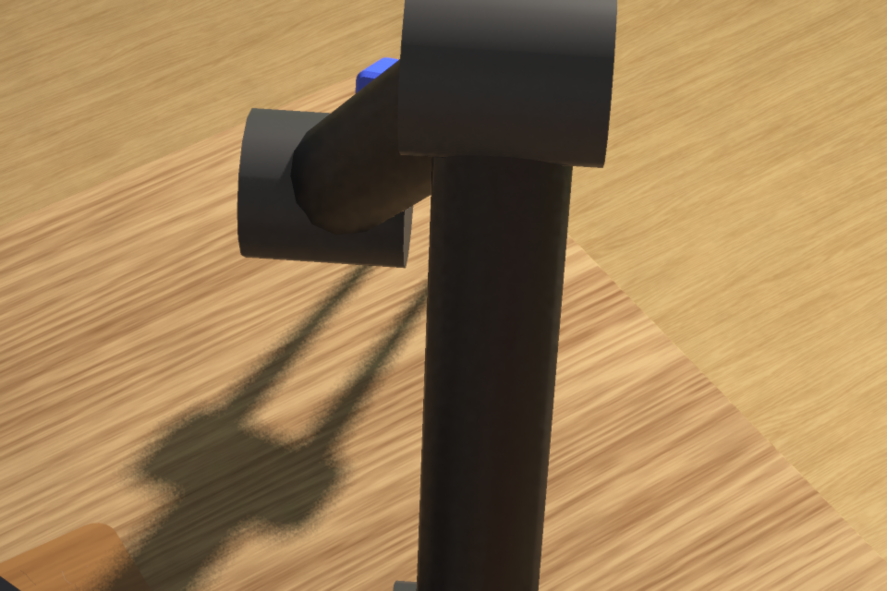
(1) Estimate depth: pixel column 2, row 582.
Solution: about 1.14m
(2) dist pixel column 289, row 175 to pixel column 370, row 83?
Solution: about 0.10m
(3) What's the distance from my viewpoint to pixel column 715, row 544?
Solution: about 1.21m
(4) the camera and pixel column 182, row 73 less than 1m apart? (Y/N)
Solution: N
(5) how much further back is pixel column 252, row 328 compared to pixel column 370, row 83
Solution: about 0.41m
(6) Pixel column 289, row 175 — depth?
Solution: about 1.00m
